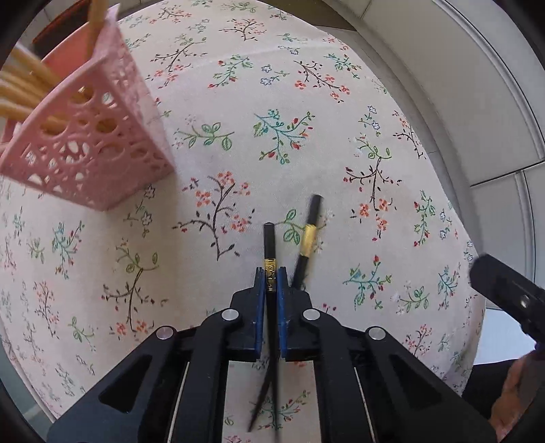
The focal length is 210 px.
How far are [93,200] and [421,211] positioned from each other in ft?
0.841

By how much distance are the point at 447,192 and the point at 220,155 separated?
70.8cm

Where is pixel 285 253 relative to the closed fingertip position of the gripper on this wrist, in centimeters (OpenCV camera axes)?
(0.9, -1.5, 0.3)

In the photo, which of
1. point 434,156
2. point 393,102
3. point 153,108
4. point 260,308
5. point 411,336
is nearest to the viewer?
point 260,308

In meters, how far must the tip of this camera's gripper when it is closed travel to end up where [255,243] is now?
0.024

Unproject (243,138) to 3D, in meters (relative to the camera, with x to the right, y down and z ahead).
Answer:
(-0.020, -0.059, 0.139)

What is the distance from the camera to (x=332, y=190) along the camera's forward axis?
144mm

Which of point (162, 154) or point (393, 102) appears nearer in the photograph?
point (162, 154)

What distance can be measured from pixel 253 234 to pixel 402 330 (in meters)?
0.152

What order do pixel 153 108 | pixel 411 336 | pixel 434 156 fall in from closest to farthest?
pixel 153 108, pixel 411 336, pixel 434 156

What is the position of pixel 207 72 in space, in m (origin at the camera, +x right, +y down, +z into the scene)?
(-0.057, -0.131, 0.143)

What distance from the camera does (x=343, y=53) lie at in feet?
0.564

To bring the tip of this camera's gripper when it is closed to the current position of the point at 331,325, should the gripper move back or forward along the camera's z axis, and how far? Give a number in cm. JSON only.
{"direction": "back", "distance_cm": 6.0}

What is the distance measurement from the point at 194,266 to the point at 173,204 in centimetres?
4.2

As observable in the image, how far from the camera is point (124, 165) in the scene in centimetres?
9.1

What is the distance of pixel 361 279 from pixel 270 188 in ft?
0.304

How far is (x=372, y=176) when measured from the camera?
0.494 ft

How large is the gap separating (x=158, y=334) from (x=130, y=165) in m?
0.089

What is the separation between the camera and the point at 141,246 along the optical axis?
120 mm

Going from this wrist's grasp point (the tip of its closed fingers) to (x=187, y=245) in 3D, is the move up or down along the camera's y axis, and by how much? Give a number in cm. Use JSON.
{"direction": "up", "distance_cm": 2.0}

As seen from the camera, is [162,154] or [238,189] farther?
[238,189]

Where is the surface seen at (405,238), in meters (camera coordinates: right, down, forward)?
(0.111, 0.013, 0.150)

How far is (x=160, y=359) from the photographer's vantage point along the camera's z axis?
5.2 cm

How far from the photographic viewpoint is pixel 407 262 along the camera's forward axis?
0.486ft

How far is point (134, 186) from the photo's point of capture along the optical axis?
0.383 ft

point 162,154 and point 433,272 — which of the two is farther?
point 433,272

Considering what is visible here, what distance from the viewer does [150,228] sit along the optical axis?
0.403 feet
